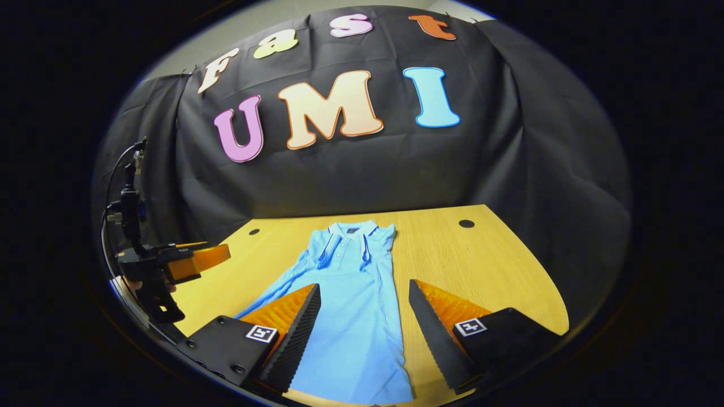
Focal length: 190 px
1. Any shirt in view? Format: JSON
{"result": true}
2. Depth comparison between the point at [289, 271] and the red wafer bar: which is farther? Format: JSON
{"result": null}
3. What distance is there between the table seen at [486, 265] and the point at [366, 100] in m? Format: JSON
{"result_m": 0.681}
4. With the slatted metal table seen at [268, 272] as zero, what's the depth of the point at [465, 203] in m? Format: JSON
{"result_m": null}
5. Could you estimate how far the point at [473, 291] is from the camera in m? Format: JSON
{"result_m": 0.284}
